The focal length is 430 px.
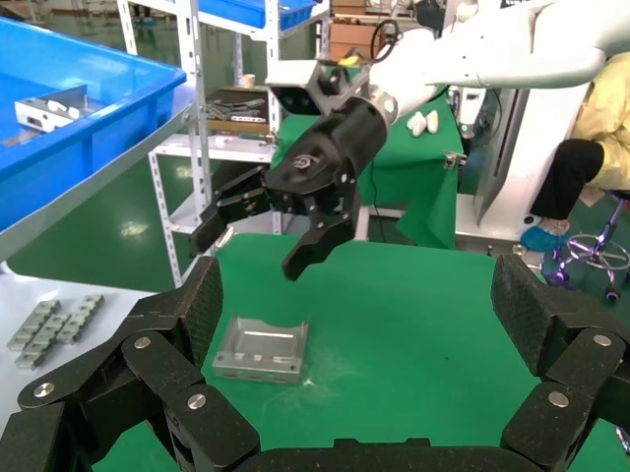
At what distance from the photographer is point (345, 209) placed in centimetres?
34.4

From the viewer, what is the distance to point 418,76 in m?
0.421

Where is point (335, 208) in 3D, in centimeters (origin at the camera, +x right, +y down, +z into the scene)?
(1.7, -2.2, 34.6)

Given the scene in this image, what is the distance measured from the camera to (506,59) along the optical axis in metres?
0.401

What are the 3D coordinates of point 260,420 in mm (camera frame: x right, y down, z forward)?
(-58, 196, 453)

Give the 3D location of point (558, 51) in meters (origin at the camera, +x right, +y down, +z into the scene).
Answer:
(0.221, -0.167, 0.380)

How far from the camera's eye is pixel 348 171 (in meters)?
0.342

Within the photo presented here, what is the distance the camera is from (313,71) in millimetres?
366

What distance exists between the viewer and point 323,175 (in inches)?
13.04

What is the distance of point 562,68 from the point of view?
38.2 cm

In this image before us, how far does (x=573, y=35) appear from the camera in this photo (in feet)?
1.219

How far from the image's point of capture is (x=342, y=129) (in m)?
0.354
